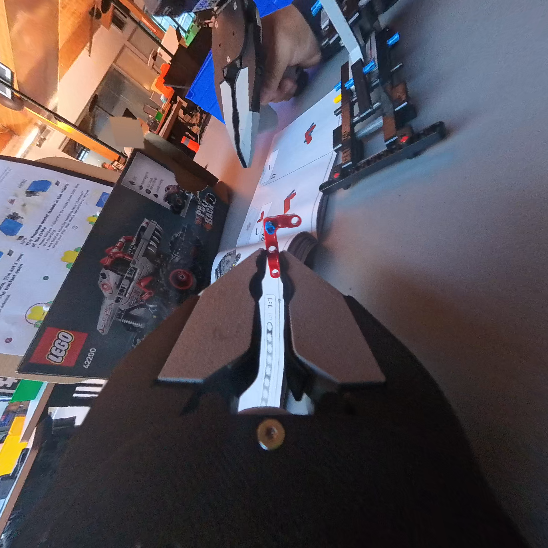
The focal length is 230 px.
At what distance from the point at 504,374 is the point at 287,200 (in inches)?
8.23

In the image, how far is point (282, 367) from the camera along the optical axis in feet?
0.533

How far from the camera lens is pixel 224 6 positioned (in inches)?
9.81

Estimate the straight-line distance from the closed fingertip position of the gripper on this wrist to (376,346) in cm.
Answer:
9.3

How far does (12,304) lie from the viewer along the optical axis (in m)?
0.306

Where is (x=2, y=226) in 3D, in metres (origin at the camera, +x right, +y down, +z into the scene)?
(-0.398, -0.070, 0.338)

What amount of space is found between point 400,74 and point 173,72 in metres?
4.410

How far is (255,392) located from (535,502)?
14.3 centimetres

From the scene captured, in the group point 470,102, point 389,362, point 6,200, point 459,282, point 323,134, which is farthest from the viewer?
point 6,200

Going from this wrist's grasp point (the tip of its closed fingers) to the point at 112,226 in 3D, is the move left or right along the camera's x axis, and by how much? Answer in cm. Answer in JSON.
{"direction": "left", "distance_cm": 17.5}

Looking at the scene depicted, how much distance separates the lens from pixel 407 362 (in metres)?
0.069

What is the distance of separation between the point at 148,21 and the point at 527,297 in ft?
23.939

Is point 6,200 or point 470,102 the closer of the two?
point 470,102

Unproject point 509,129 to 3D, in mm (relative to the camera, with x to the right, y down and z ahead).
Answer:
(125, -77, 122)

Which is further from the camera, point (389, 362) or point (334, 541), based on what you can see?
point (389, 362)

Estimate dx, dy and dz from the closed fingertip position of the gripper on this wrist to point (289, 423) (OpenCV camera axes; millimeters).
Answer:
(4, 49, -101)

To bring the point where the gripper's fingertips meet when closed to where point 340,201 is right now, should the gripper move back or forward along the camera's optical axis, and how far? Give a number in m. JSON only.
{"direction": "forward", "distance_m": 0.041}

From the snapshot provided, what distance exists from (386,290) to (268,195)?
194 mm

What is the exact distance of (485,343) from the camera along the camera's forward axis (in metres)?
0.099

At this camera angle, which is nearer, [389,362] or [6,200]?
[389,362]

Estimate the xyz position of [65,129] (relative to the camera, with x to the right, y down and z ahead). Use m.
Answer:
(-4.190, -2.899, 4.620)

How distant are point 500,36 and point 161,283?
34.4 centimetres

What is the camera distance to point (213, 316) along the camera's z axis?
8.5 cm

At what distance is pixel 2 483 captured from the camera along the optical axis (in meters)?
1.185

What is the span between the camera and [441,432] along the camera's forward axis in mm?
54

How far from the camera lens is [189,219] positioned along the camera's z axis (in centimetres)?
31.6

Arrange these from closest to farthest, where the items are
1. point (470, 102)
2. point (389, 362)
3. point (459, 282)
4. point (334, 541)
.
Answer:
point (334, 541), point (389, 362), point (459, 282), point (470, 102)
